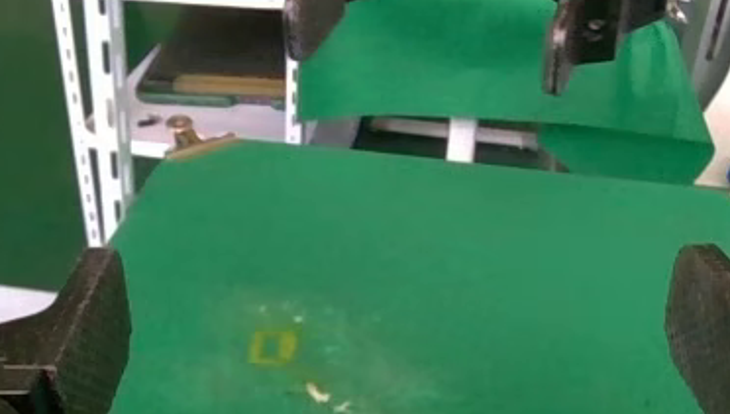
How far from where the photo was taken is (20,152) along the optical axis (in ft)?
7.341

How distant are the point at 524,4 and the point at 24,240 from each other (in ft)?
4.112

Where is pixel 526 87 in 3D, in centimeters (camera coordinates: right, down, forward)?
(25.8, -19.2, 138.1)

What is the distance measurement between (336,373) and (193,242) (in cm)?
18.1

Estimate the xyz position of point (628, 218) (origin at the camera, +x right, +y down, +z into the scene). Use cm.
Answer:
(23.1, 1.1, 75.9)

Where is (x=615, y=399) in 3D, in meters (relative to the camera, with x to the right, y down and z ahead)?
(0.166, 0.128, 0.572)

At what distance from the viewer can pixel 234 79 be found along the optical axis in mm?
1797

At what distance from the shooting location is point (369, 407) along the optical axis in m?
0.548

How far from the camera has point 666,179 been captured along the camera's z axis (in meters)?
1.402

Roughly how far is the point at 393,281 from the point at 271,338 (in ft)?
0.372

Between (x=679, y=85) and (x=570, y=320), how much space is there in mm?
835

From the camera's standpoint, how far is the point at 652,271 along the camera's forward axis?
0.695m

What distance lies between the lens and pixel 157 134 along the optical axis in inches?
70.28

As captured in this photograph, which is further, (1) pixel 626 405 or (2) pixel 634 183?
(2) pixel 634 183

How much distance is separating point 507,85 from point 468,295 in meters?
0.794

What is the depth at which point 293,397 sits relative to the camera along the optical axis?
0.548m

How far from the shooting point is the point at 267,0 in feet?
5.048

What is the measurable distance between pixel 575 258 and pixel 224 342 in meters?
0.298

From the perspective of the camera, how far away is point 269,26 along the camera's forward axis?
2.020 meters
